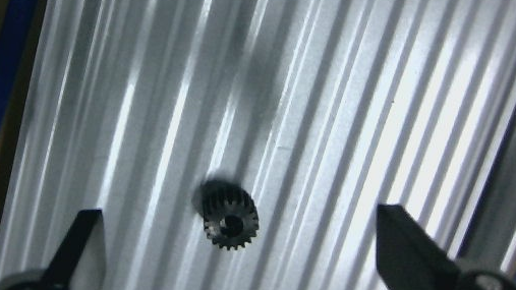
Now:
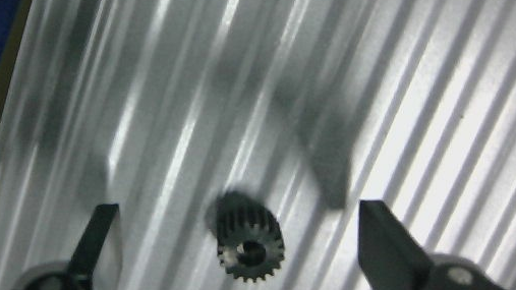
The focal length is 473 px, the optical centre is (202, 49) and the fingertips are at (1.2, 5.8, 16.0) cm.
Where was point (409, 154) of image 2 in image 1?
[354, 135]
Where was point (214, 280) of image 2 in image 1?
[203, 252]
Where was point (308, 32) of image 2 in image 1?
[264, 42]
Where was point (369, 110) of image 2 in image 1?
[319, 102]
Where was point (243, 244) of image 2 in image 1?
[224, 219]
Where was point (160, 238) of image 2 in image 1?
[156, 221]
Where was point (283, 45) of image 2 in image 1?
[245, 54]
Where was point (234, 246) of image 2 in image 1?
[217, 221]
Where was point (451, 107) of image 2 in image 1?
[384, 95]
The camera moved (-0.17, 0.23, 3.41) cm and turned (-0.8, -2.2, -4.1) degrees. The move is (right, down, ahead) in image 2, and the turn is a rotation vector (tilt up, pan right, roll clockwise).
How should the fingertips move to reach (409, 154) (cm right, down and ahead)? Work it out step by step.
Same point in image 1: (354, 135)
Lens distortion: small
Corrected for the turn = (354, 135) rotated by (0.8, 2.2, 4.1) degrees = (367, 141)
Parallax in x = 367 - 409 = -42 px
Pixels from centre = 367 - 202 = 165 px
Depth = (focal length · move right - pixels from centre · move ahead) / parallax = (473 · (-0.17) - 165 · 3.41) / (-42) = (-80.41 - 562.65) / (-42) = -643.06 / (-42) = 15.3 cm
Right of the camera = (x - centre x) · depth / focal length = (409 - 202) · 15.3 / 473 = 6.7 cm
Down from the camera = (y - centre y) · depth / focal length = (154 - 49) · 15.3 / 473 = 3.4 cm
From the fingertips = (right, down, depth) - fingertips = (6.7, 3.4, 15.3) - (1.2, 5.8, 16.0) = (5.5, -2.4, -0.7) cm
Would closing now pinch that exact spot? no
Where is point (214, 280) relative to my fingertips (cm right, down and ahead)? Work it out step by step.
Same point in image 1: (203, 252)
Lens distortion: small
Corrected for the turn = (203, 252) rotated by (0.8, 2.2, 4.1) degrees = (207, 244)
Parallax in y = 244 - 280 = -36 px
Pixels from centre = 244 - 49 = 195 px
Depth = (focal length · move down - pixels from centre · move ahead) / parallax = (473 · 0.23 - 195 · 3.41) / (-36) = (108.79 - 664.95) / (-36) = -556.16 / (-36) = 15.4 cm
Right of the camera = (x - centre x) · depth / focal length = (214 - 202) · 15.4 / 473 = 0.4 cm
Down from the camera = (y - centre y) · depth / focal length = (280 - 49) · 15.4 / 473 = 7.5 cm
From the fingertips = (right, down, depth) - fingertips = (0.4, 7.5, 15.4) - (1.2, 5.8, 16.0) = (-0.8, 1.7, -0.6) cm
Would closing now pinch that exact spot? maybe
